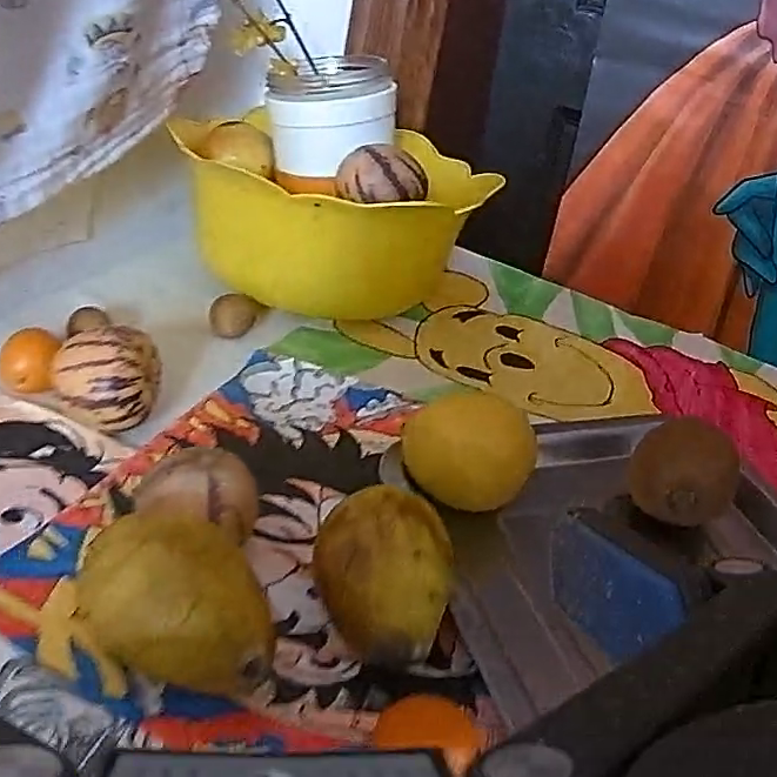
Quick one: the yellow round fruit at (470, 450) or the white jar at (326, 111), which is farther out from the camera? The white jar.
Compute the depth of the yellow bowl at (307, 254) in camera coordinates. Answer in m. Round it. 0.52 m.
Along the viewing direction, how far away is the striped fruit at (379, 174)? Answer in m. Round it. 0.49 m.
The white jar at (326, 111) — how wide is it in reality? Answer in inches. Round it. 3 in.
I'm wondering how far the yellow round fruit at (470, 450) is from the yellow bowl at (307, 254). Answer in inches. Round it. 7 in.
